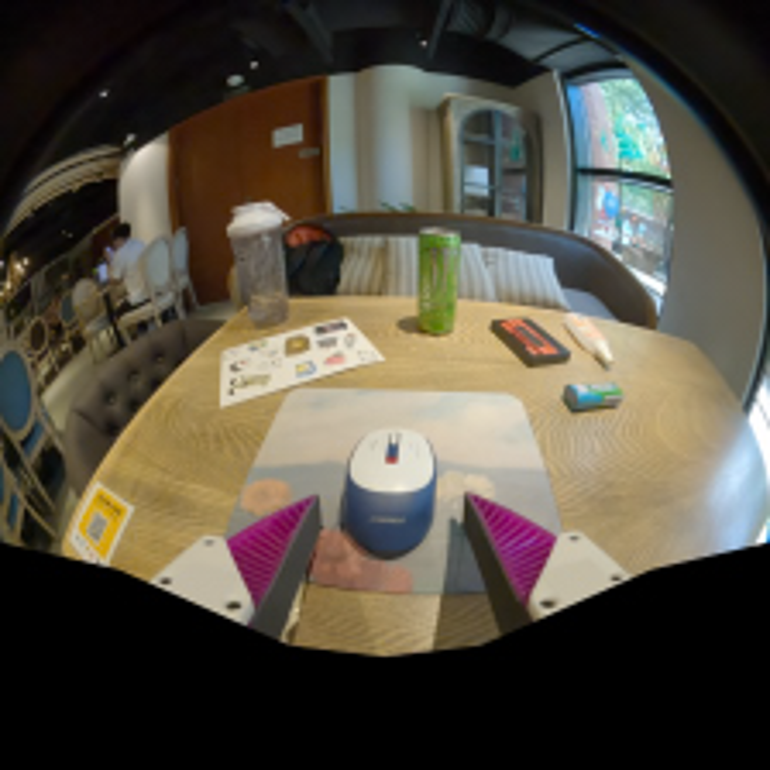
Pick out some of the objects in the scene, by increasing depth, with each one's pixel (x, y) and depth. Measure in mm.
1. blue and white computer mouse: [390, 482], 193 mm
2. mouse pad: [486, 441], 269 mm
3. battery: [599, 393], 289 mm
4. green can: [438, 249], 371 mm
5. clear plastic bottle: [256, 232], 390 mm
6. sticker sheet: [266, 366], 393 mm
7. black and red box: [531, 342], 396 mm
8. striped cushion: [472, 280], 1118 mm
9. striped cushion: [517, 276], 1121 mm
10. striped cushion: [400, 252], 1206 mm
11. black backpack: [314, 259], 1258 mm
12. striped cushion: [362, 256], 1304 mm
13. white chair: [156, 262], 1803 mm
14. white chair: [180, 245], 2292 mm

